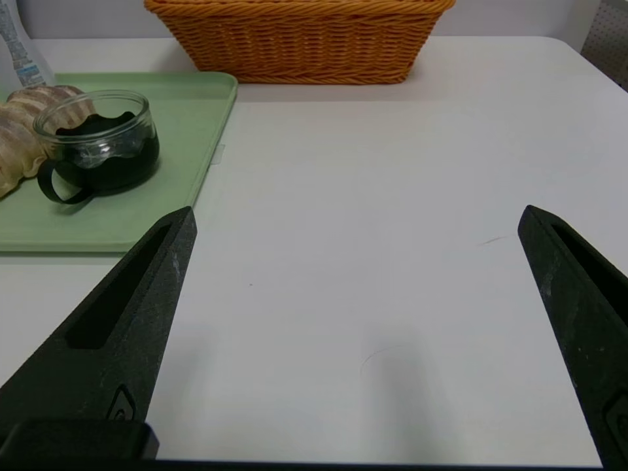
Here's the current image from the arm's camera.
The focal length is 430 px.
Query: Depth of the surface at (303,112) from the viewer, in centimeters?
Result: It's about 40.5 cm away.
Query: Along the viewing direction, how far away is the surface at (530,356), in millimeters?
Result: Around 206 mm.
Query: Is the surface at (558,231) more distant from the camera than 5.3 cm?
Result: yes
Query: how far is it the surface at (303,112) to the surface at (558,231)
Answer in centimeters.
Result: Somewhere around 33.0 cm.
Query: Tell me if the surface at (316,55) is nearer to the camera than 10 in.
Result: no
